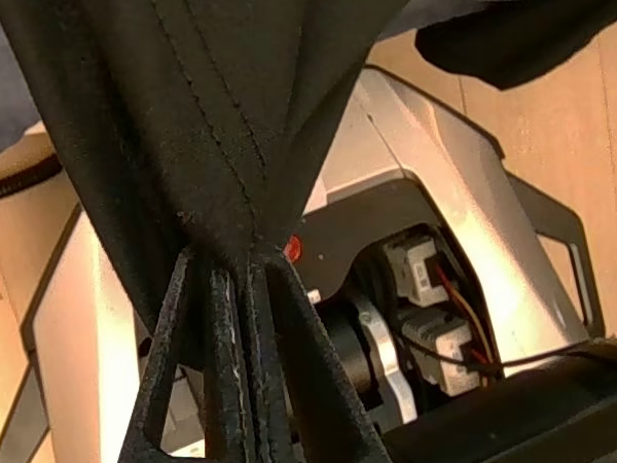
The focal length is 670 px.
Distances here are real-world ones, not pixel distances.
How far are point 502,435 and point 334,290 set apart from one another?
0.295 meters

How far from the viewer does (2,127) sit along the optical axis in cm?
32.7

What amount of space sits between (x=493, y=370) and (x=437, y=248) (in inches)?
4.97

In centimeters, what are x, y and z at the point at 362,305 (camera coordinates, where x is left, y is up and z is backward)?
(-4.8, -7.0, -65.7)

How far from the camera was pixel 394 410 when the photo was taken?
64.8 cm

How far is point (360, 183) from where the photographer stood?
585 millimetres

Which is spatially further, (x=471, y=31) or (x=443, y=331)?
(x=443, y=331)

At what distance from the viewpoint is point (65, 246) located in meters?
0.542

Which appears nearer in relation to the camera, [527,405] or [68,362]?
[527,405]

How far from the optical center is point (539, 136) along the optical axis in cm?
95.4

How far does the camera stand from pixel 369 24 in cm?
17.0

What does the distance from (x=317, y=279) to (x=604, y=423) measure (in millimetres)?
343

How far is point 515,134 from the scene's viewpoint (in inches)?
37.02

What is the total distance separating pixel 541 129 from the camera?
0.954 m

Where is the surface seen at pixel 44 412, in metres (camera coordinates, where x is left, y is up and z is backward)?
(0.231, -0.159, -0.551)

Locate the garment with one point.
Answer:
(181,51)

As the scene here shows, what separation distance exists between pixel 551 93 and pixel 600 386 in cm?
69.3

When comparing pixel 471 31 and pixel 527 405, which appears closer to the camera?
pixel 527 405
